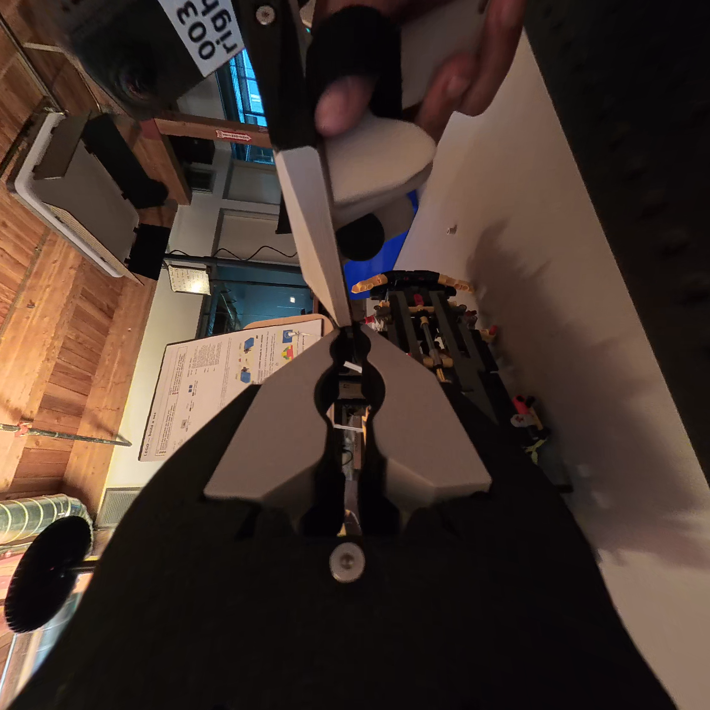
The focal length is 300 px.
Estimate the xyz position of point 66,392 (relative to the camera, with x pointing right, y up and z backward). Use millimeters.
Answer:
(-3144, -405, -3245)

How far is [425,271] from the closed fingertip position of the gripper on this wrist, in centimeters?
19.0

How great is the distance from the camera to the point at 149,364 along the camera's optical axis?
12.808 ft

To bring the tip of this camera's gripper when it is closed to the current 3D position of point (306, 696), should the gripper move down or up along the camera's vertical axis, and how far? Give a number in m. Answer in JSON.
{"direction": "down", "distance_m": 0.057}

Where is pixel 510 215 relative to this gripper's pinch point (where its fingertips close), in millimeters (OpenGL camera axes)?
(131, 104, -99)

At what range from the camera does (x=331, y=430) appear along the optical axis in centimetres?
7.9

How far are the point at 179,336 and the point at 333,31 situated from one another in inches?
185.78

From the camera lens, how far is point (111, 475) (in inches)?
133.43

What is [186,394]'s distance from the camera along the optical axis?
68.9 cm

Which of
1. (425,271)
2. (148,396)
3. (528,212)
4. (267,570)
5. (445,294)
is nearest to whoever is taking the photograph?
(267,570)

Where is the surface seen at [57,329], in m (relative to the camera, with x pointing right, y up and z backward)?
(-2.647, 0.226, -2.654)

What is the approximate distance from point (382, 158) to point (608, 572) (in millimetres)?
233

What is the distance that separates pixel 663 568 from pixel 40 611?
6.685ft

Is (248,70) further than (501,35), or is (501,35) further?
(248,70)

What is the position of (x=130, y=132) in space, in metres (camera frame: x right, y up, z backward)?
(-2.822, 2.794, -3.741)

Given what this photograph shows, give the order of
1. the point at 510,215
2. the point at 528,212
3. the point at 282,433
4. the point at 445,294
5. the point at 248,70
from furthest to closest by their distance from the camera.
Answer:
the point at 248,70
the point at 445,294
the point at 510,215
the point at 528,212
the point at 282,433

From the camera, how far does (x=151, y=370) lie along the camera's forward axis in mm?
3885

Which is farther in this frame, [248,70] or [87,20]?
[248,70]

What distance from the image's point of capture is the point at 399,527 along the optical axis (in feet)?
0.604

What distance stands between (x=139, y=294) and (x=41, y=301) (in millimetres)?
1508

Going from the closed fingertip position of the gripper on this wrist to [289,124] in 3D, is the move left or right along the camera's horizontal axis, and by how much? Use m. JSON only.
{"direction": "left", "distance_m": 0.022}

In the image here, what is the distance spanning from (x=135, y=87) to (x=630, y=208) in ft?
0.792

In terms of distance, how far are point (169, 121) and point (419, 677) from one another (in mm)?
5213

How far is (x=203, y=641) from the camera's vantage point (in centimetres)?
4.1

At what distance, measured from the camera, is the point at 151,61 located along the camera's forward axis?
14.0 cm

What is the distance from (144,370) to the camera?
3864 millimetres
